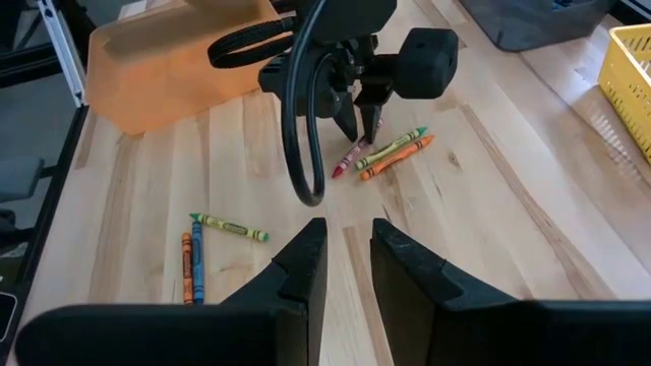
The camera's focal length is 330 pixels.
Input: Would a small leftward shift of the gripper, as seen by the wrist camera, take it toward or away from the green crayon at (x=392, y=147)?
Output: away from
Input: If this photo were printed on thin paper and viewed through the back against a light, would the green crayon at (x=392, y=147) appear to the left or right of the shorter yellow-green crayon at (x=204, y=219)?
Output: left
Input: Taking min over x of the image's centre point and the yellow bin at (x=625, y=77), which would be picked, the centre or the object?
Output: the centre
